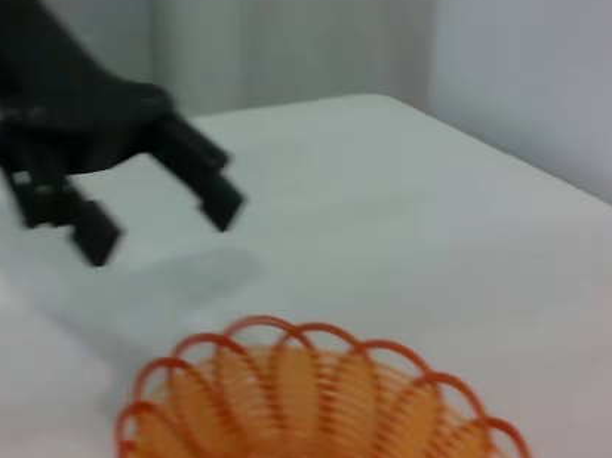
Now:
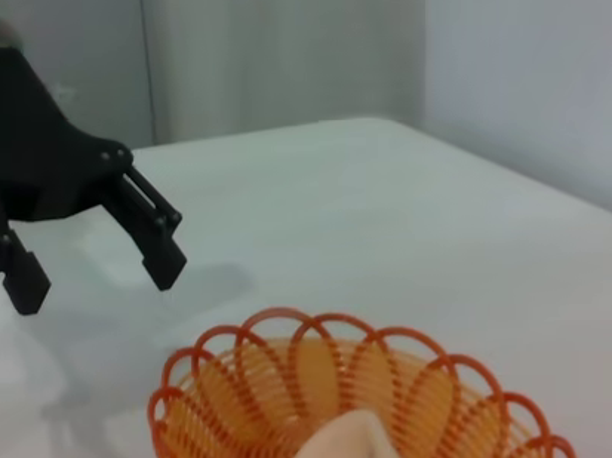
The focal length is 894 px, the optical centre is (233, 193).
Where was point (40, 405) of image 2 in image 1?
[17, 401]
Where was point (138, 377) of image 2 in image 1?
[119, 373]
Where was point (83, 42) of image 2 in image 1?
[89, 5]
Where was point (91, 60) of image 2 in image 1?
[96, 23]
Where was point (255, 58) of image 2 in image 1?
[261, 27]
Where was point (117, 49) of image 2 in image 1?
[123, 13]
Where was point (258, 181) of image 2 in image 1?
[255, 163]
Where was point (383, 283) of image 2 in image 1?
[376, 278]
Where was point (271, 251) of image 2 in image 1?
[264, 239]
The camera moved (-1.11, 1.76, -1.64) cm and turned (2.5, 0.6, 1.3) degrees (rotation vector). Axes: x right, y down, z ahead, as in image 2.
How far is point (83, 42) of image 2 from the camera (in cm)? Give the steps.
Match in image 1: (89, 5)
Lens distortion: small
Without the rotation = (89, 5) rotated by (-2.5, -0.6, -1.3) degrees = (77, 48)
Shift in x = 77 − 83 = -6 px, too small to triangulate
Estimated depth ≈ 179.6 cm
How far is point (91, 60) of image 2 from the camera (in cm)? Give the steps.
Match in image 1: (96, 23)
Lens distortion: small
Without the rotation = (96, 23) rotated by (-2.5, -0.6, -1.3) degrees = (84, 66)
Shift in x = 84 − 91 = -7 px, too small to triangulate
Estimated depth ≈ 181.3 cm
